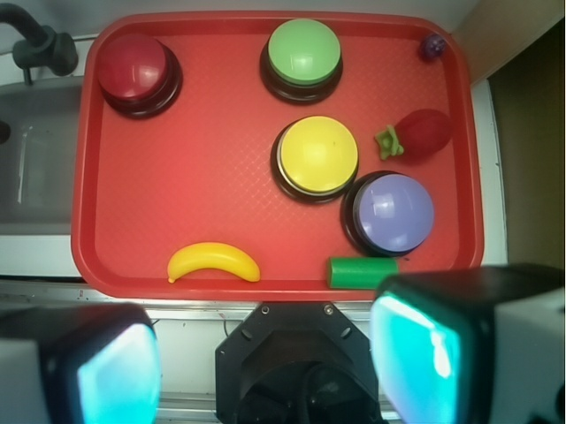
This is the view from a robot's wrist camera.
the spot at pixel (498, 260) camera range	30.0 cm
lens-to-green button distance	27.2 cm
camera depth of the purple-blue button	26.0 cm
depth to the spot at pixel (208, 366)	28.0 cm
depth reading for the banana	26.5 cm
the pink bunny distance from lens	no pink bunny visible
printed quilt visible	nope
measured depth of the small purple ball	29.1 cm
